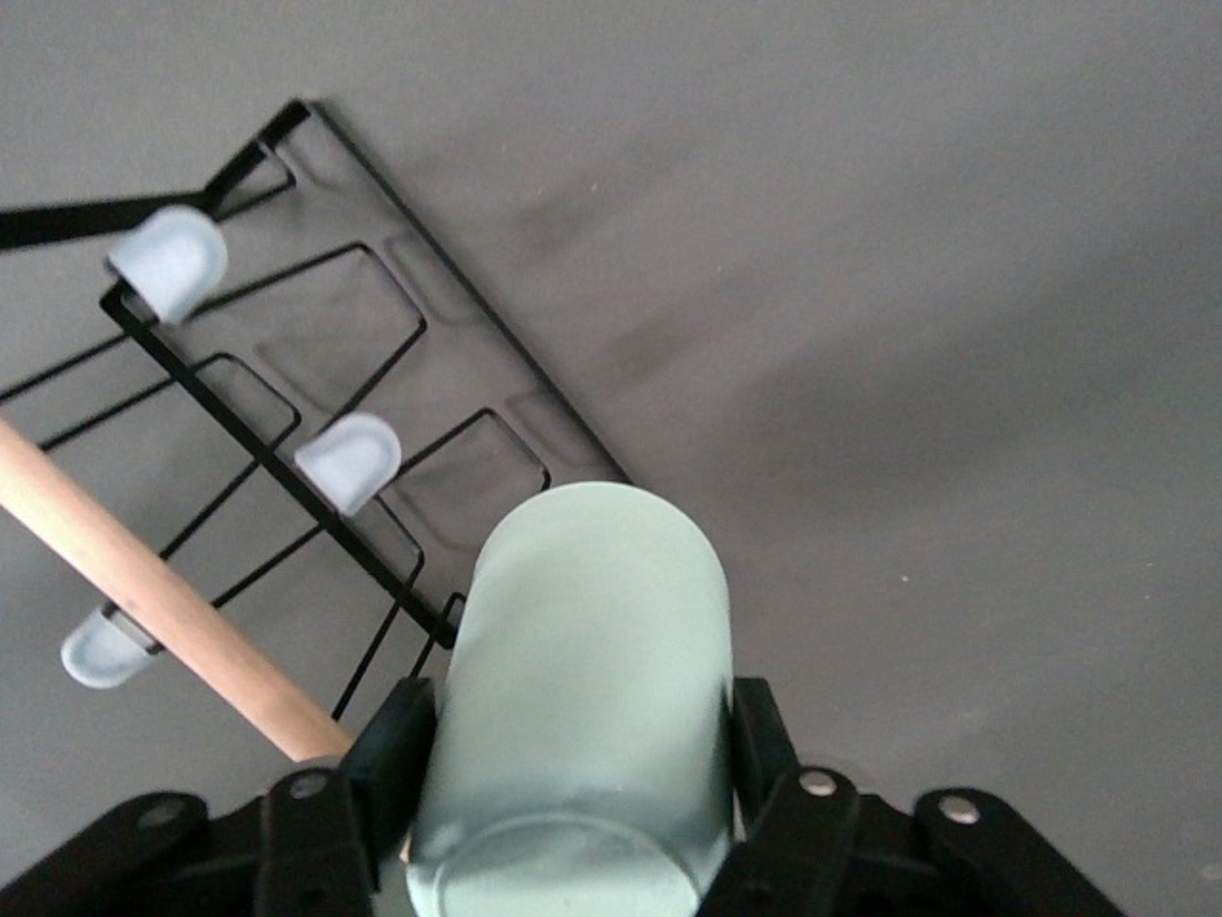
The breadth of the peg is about 2.5 centimetres.
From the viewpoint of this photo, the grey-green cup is 13.6 centimetres away.
